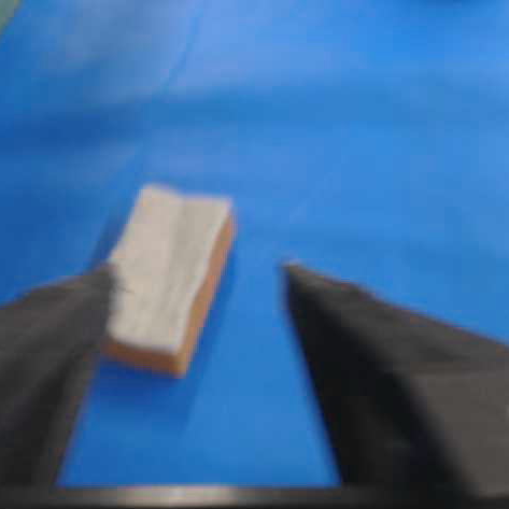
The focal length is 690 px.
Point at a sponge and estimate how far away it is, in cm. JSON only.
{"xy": [170, 278], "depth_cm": 35.0}
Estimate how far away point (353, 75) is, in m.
0.524
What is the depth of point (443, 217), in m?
0.421
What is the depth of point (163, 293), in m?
0.344
